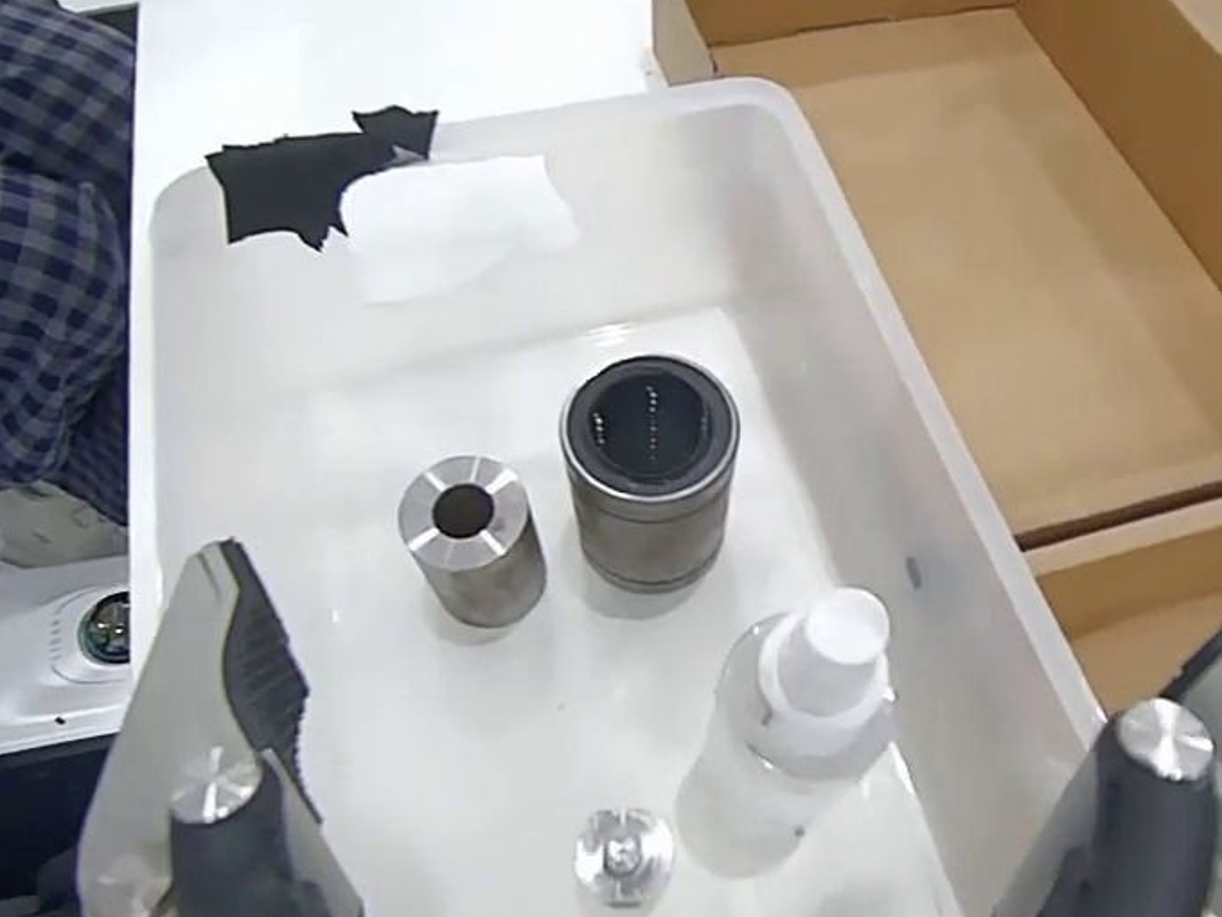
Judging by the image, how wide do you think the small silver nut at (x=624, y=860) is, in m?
0.024 m
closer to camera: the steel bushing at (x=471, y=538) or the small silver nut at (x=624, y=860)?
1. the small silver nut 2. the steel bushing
1
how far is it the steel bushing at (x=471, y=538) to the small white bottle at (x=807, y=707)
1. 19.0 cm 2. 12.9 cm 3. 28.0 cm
2
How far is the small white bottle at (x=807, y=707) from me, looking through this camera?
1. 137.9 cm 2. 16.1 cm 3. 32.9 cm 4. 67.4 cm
2
